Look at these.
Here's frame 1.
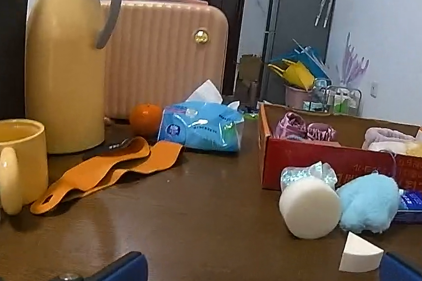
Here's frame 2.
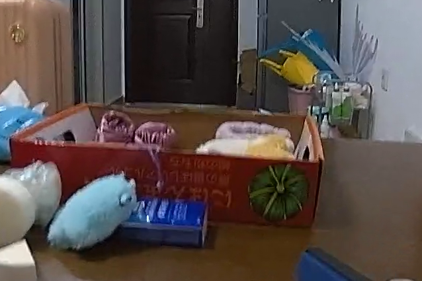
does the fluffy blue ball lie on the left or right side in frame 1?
right
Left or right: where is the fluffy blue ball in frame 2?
left
